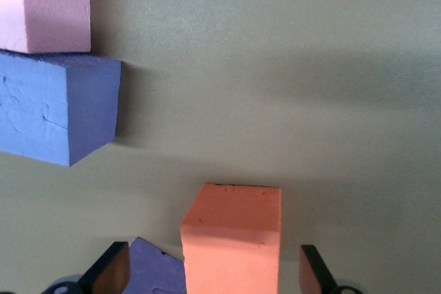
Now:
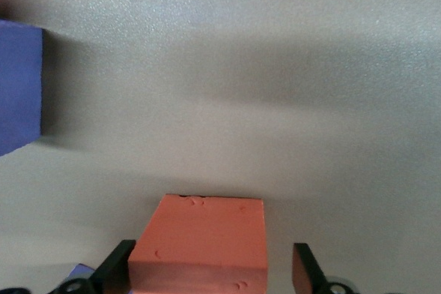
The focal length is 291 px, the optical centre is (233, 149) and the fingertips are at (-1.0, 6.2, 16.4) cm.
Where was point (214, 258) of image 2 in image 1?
[241, 225]
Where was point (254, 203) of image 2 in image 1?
[274, 190]
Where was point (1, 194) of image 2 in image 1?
[85, 181]
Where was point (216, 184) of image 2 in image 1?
[244, 175]
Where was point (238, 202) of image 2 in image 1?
[261, 189]
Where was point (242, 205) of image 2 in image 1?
[263, 191]
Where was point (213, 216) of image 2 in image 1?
[241, 198]
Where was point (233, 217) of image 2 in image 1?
[256, 200]
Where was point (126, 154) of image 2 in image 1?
[176, 151]
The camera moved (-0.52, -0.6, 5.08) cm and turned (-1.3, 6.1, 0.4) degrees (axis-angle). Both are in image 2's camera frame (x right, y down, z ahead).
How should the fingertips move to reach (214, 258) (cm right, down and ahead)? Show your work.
Match in image 1: (241, 225)
Lens distortion: small
Without the rotation = (241, 225) rotated by (1.3, -6.1, -0.4) degrees = (211, 218)
Shift in y = 218 − 258 = -40 px
Pixels from centre = 218 − 149 = 69 px
Depth = (focal length × move down − pixels from centre × move ahead) / shift = (291 × (-0.6) − 69 × 5.08) / (-40) = (-174.6 − 350.52) / (-40) = -525.12 / (-40) = 13.1 cm
Right of the camera = (x − centre x) × depth / focal length = (214 − 233) × 13.1 / 291 = -0.9 cm
Down from the camera = (y − centre y) × depth / focal length = (258 − 149) × 13.1 / 291 = 4.9 cm
Offset = (right, down, depth) − fingertips = (-0.9, 4.9, 13.1) − (-1.0, 6.2, 16.4) = (0.1, -1.3, -3.3) cm
Between the fingers? maybe
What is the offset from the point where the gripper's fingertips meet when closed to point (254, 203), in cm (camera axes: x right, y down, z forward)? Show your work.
Match in image 1: (274, 190)
Lens distortion: small
Without the rotation = (274, 190) rotated by (1.3, -6.1, -0.4) degrees = (243, 183)
Shift in y = 183 − 203 = -20 px
Pixels from centre = 183 − 149 = 34 px
Depth = (focal length × move down − pixels from centre × move ahead) / shift = (291 × (-0.6) − 34 × 5.08) / (-20) = (-174.6 − 172.72) / (-20) = -347.32 / (-20) = 17.4 cm
Right of the camera = (x − centre x) × depth / focal length = (254 − 233) × 17.4 / 291 = 1.3 cm
Down from the camera = (y − centre y) × depth / focal length = (203 − 149) × 17.4 / 291 = 3.2 cm
Offset = (right, down, depth) − fingertips = (1.3, 3.2, 17.4) − (-1.0, 6.2, 16.4) = (2.3, -3.0, 1.0) cm
Between the fingers? no
